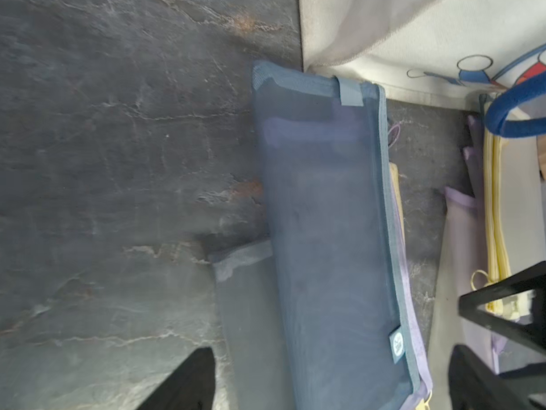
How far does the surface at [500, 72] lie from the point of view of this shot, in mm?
Roughly 194 mm
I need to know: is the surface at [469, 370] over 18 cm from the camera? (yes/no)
No
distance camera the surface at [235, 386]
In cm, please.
Roughly 18.7 cm
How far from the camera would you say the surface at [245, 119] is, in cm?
Roughly 19.6 cm
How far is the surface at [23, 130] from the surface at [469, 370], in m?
Roughly 0.189 m
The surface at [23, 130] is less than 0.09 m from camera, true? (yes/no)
No
